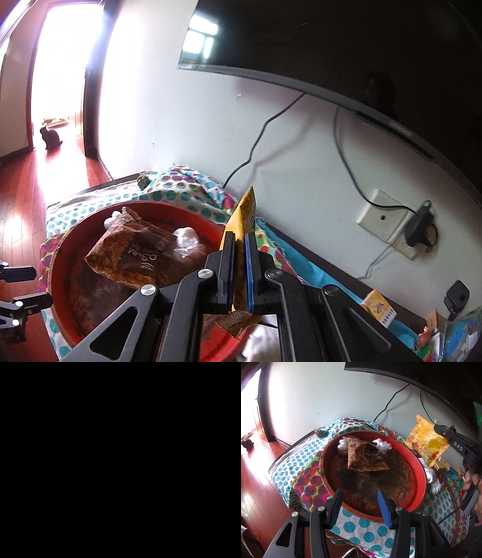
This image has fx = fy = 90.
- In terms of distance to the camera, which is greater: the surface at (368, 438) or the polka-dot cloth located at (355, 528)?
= surface at (368, 438)
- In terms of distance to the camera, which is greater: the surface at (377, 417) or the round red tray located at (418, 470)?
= surface at (377, 417)
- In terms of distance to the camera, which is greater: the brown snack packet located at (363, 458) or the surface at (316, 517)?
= brown snack packet located at (363, 458)
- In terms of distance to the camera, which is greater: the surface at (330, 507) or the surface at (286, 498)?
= surface at (286, 498)
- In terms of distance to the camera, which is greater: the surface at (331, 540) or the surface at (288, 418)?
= surface at (288, 418)
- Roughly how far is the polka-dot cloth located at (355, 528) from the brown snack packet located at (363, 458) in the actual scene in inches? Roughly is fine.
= 6
